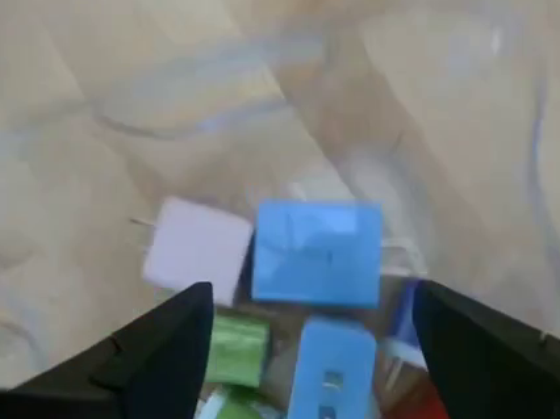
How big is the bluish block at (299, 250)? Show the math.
True span ≈ 5.2 cm
Edges: (254, 248), (380, 256)
Span in pixels = √((380 − 254)² + (256 − 248)²) = 126 px
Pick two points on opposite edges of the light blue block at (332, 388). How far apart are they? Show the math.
True span ≈ 2.6 cm
Edges: (293, 382), (370, 394)
Span in pixels = √((370 − 293)² + (394 − 382)²) = 78 px
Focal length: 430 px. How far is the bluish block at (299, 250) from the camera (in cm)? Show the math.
Distance = focal length × true span / span in pixels = 430 × 5.2 / 126 = 17.7 cm
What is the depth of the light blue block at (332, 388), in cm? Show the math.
Distance = focal length × true span / span in pixels = 430 × 2.6 / 78 = 14.3 cm
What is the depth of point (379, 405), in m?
0.197
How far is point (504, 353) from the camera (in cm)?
7.1
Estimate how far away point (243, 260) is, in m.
0.181
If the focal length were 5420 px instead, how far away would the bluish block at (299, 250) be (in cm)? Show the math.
Distance = focal length × true span / span in pixels = 5420 × 5.2 / 126 = 223.7 cm
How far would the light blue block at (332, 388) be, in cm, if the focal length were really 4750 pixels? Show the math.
Distance = focal length × true span / span in pixels = 4750 × 2.6 / 78 = 158.3 cm
